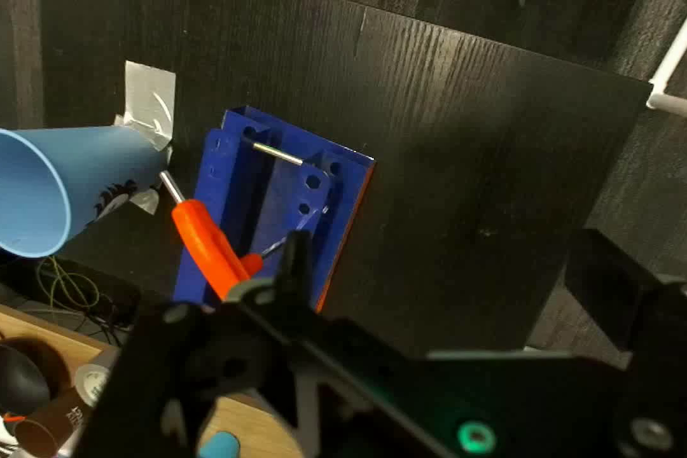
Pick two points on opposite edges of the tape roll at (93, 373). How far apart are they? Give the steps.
Real size: about 9.9 cm
Edge pixels: (81, 398), (101, 352)
Size in the image = sqrt((101 - 81)^2 + (398 - 352)^2) = 50 px
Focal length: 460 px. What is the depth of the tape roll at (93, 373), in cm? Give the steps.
Depth = focal length * real size / size in the image = 460 * 9.9 / 50 = 91.1 cm
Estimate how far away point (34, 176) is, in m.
0.368
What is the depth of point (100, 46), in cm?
41.3
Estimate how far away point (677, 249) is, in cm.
134.7
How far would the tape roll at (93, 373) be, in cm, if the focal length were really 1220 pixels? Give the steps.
Depth = focal length * real size / size in the image = 1220 * 9.9 / 50 = 241.6 cm
